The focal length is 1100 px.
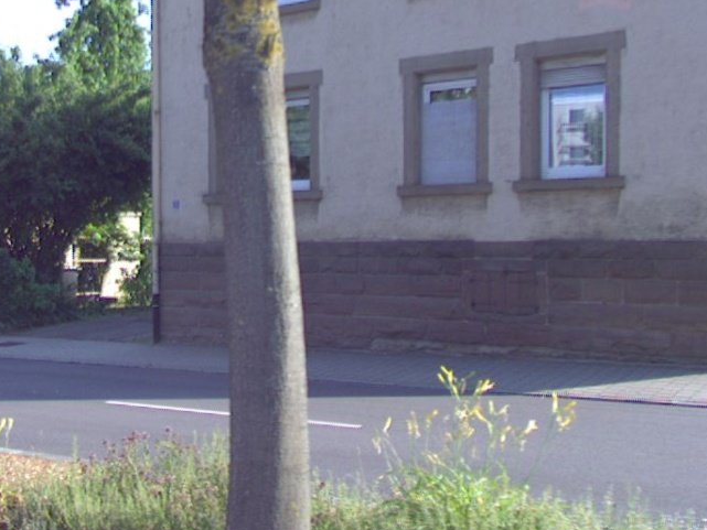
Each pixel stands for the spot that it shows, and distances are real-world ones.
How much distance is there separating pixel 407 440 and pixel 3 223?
16.2 meters

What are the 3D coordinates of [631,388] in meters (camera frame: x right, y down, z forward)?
(3.01, 1.35, 13.49)

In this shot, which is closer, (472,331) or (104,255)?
(472,331)

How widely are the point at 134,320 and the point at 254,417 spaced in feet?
41.1

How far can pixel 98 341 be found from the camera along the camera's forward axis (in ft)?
65.5

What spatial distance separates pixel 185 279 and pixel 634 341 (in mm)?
7150

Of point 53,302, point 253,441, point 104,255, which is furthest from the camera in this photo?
point 104,255

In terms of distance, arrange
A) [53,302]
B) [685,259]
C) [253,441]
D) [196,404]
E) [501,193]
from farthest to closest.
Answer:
1. [53,302]
2. [501,193]
3. [685,259]
4. [196,404]
5. [253,441]

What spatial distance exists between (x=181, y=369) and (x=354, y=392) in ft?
11.3

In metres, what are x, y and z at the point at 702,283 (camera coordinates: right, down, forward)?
(4.01, 0.21, 14.48)

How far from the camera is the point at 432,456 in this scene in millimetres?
8864

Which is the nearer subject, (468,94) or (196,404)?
(196,404)

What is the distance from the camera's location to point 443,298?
16.1 metres

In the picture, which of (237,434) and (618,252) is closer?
(237,434)

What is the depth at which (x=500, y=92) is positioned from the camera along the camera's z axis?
1572 centimetres

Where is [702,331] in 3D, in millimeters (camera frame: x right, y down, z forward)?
(4013, 769, 14496)

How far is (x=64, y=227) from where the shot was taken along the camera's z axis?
24425mm

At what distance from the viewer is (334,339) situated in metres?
17.1

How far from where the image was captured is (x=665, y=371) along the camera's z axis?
47.1ft

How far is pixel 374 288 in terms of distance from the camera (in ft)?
54.7

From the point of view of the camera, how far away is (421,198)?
16.3 meters

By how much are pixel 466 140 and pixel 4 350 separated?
8.69 meters

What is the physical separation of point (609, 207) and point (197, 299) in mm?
6690
